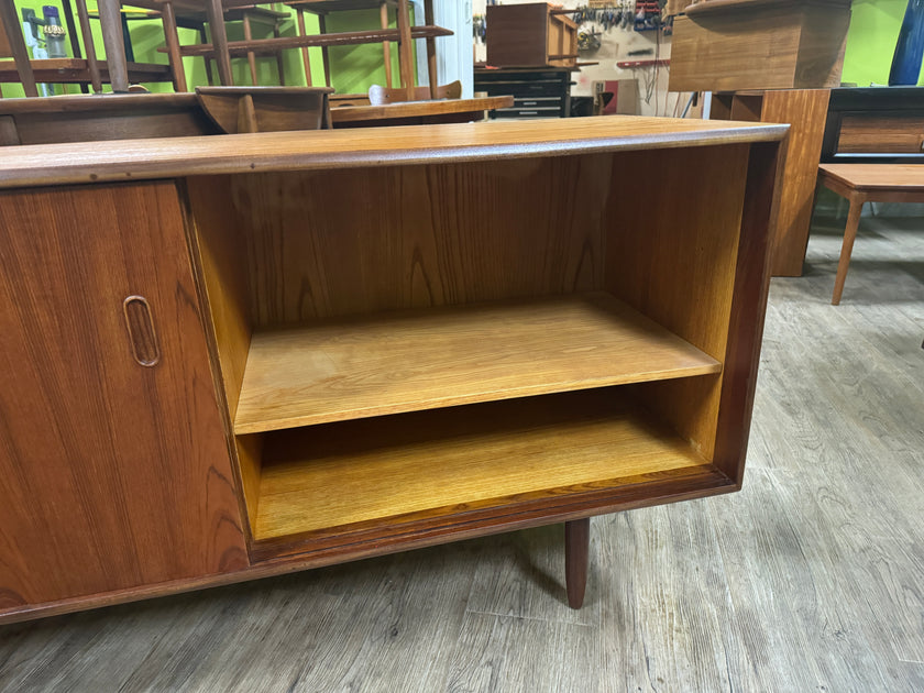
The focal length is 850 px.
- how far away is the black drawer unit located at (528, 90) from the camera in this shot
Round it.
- 494 centimeters
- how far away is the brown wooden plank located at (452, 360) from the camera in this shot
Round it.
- 136 centimeters
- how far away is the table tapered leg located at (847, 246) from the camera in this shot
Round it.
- 265 centimeters
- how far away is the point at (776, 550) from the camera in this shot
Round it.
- 160 centimeters
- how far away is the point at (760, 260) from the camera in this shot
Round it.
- 122 centimeters
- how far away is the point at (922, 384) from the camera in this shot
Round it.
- 217 centimeters
